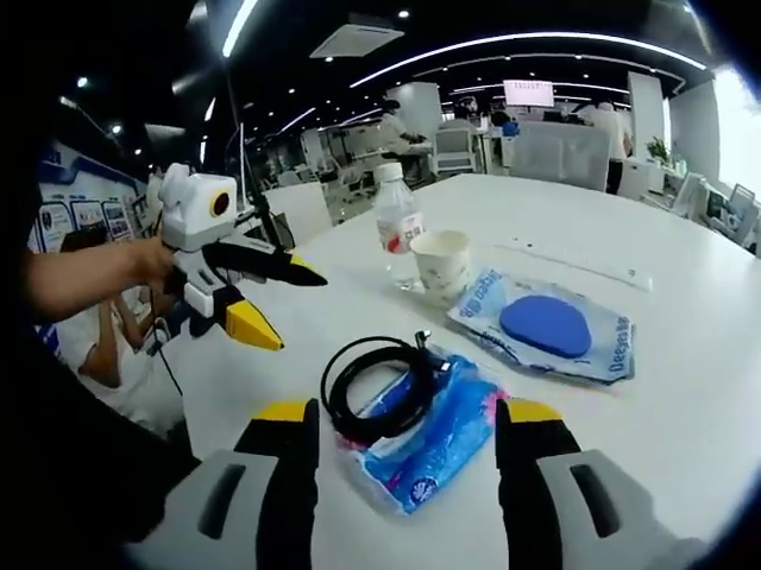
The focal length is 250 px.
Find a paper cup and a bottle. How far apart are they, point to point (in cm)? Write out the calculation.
Paper cup: pixel (447, 244), depth ≈ 31.3 cm
Bottle: pixel (397, 213), depth ≈ 31.0 cm
Difference across the image ≈ 7.5 cm
Depth difference = 31.3 - 31.0 = 0.3 cm
Distance = √(difference across the image² + depth difference²) = √(7.5² + 0.3²) = 7.5 cm
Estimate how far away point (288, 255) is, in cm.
25.1
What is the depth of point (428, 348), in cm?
24.5
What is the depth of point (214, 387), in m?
0.27
